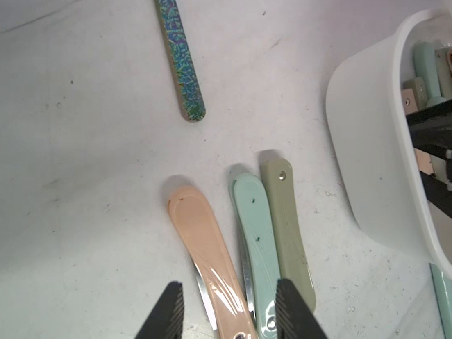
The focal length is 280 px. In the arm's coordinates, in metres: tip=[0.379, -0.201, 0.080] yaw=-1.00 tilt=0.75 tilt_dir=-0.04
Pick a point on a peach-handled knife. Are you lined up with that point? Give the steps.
Peach-handled knife: pixel (205, 259)
Spot straight below the gripper: (219, 292)
Offset right in the image ≈ 0.021 m, ignoring height (the point only appears left of the landing spot because of the viewpoint)
Offset up in the image ≈ -0.006 m, ignoring height (the point only appears above the landing spot because of the viewpoint)
Image right, in the arm's axes = (cos(yaw), sin(yaw)) = (cos(-1.00), sin(-1.00)) = (0.540, -0.841)
Image up, in the arm's axes = (-sin(yaw), cos(yaw)) = (0.841, 0.540)
Move = offset right · image right + offset up · image up = 0.021 · (0.540, -0.841) + (-0.006) · (0.841, 0.540) = (0.006, -0.021) m
Goal = tip + move = (0.379, -0.201) + (0.006, -0.021) = (0.385, -0.222) m
Length of the move = √(0.006² + (-0.021)²) = 0.022 m
Lined up (within 0.02 m)? 0.022 ≥ 0.02, so no
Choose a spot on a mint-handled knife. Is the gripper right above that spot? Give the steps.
Mint-handled knife: pixel (255, 241)
Spot straight below the gripper: (219, 292)
Offset right in the image ≈ 0.054 m
Offset up in the image ≈ 0.000 m
Image right, in the arm's axes = (cos(yaw), sin(yaw)) = (cos(-1.00), sin(-1.00)) = (0.540, -0.841)
Image up, in the arm's axes = (-sin(yaw), cos(yaw)) = (0.841, 0.540)
Move = offset right · image right + offset up · image up = 0.054 · (0.540, -0.841) + 0.000 · (0.841, 0.540) = (0.029, -0.045) m
Goal = tip + move = (0.379, -0.201) + (0.029, -0.045) = (0.408, -0.246) m
Length of the move = √(0.029² + (-0.045)²) = 0.054 m
Lined up (within 0.02 m)? 0.054 ≥ 0.02, so no
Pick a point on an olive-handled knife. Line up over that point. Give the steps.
Olive-handled knife: pixel (287, 224)
Spot straight below the gripper: (219, 292)
Offset right in the image ≈ 0.078 m
Offset up in the image ≈ 0.007 m
Image right, in the arm's axes = (cos(yaw), sin(yaw)) = (cos(-1.00), sin(-1.00)) = (0.540, -0.841)
Image up, in the arm's axes = (-sin(yaw), cos(yaw)) = (0.841, 0.540)
Move = offset right · image right + offset up · image up = 0.078 · (0.540, -0.841) + 0.007 · (0.841, 0.540) = (0.048, -0.062) m
Goal = tip + move = (0.379, -0.201) + (0.048, -0.062) = (0.427, -0.263) m
Length of the move = √(0.048² + (-0.062)²) = 0.078 m
Lined up to begin with (within 0.02 m)? 0.078 ≥ 0.02, so no
